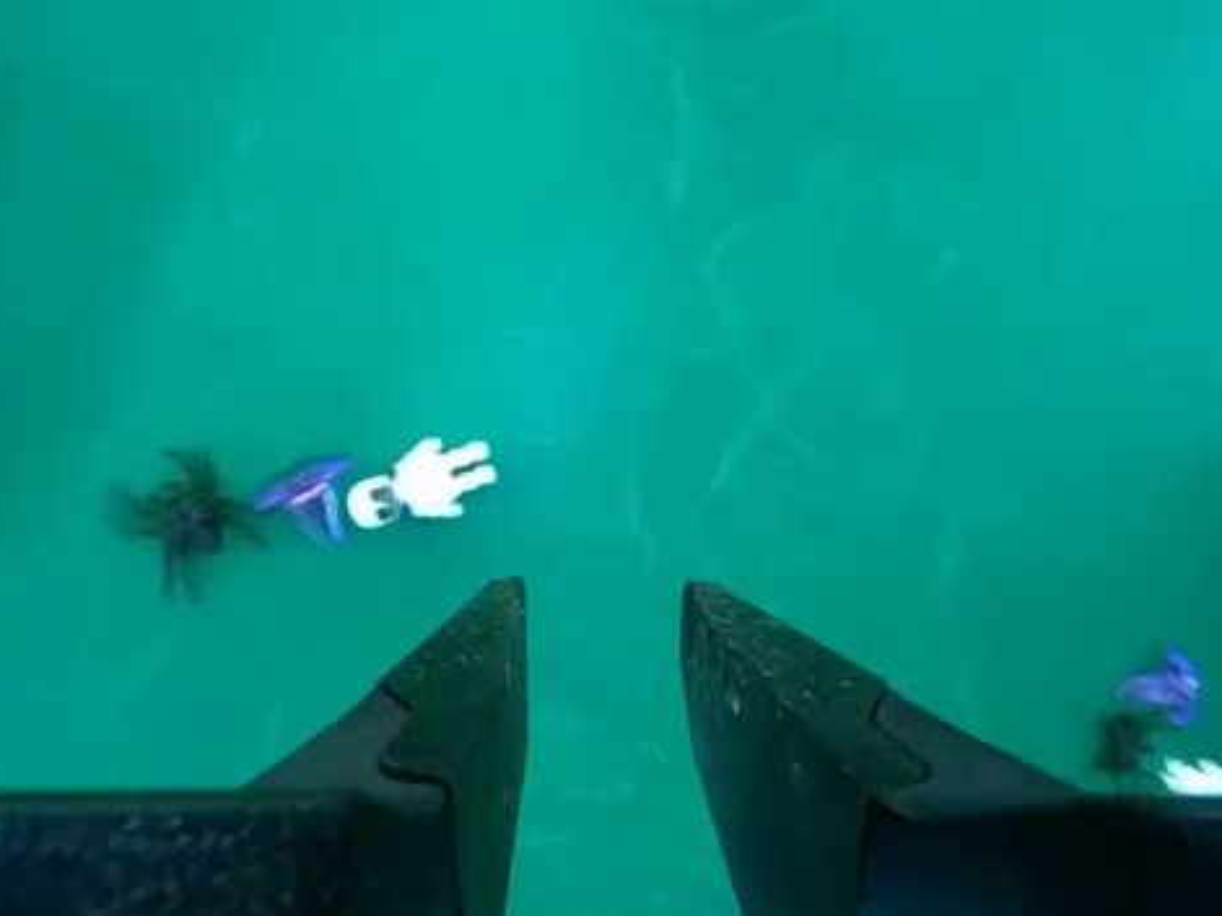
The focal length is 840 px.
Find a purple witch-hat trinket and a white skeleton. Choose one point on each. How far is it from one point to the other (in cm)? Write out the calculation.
Purple witch-hat trinket: at (302, 491), depth ≈ 19.9 cm
White skeleton: at (439, 473), depth ≈ 20.2 cm
Gap across the image ≈ 3.3 cm
Depth gap = 20.2 − 19.9 = 0.3 cm
Total distance = √(gap across the image² + depth gap²) = √(3.3² + 0.3²) = 3.3 cm
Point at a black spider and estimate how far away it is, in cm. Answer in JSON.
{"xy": [188, 512], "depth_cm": 19.3}
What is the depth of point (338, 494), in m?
0.203
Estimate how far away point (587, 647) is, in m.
0.225
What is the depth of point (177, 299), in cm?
19.1
